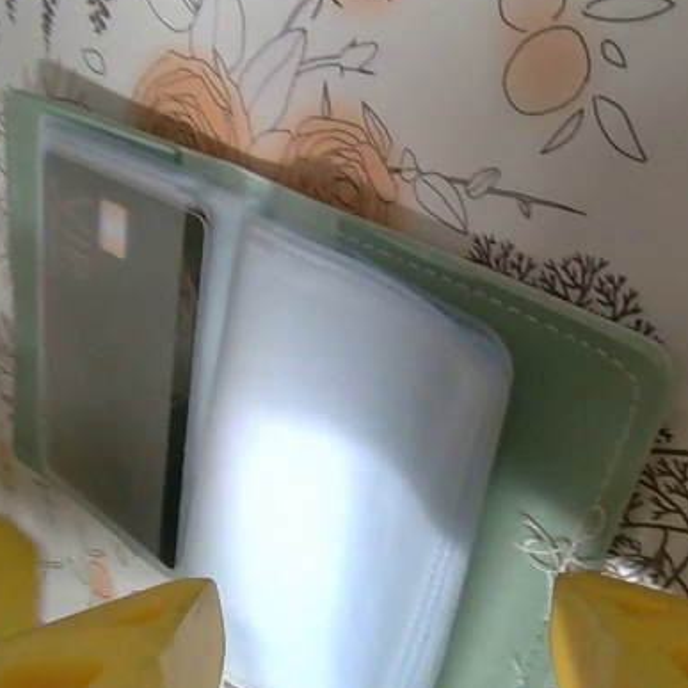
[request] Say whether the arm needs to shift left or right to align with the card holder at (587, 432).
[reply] Right, that's it.
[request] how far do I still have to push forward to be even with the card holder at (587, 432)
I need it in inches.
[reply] 0.6in forward.
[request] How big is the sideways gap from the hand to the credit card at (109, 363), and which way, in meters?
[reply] 0.065m to the left, approximately.
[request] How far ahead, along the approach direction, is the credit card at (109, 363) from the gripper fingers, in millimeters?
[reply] 79mm more.
